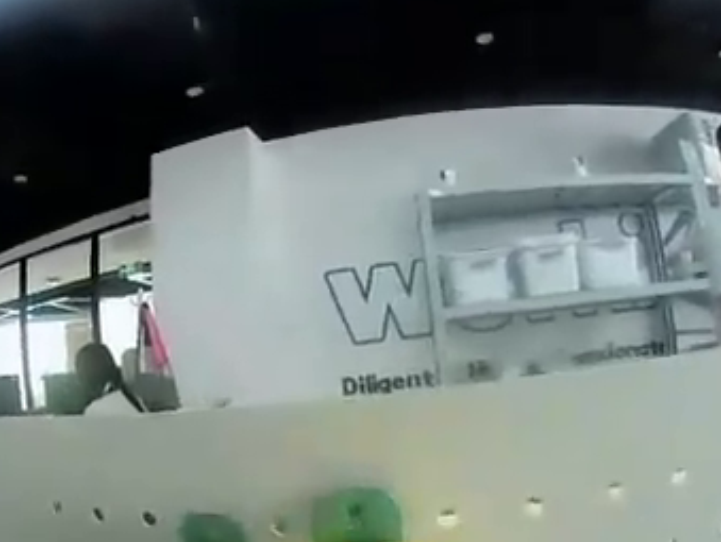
Input: is the green hook at <356, 515> behind the spot at pixel <666, 143> depth-wise
Output: No.
Input: is the spot at pixel <596, 226> behind the pegboard at <649, 472> depth-wise
Output: Yes.
Input: is the spot at pixel <162, 288> behind the spot at pixel <475, 436> depth-wise
Output: Yes.
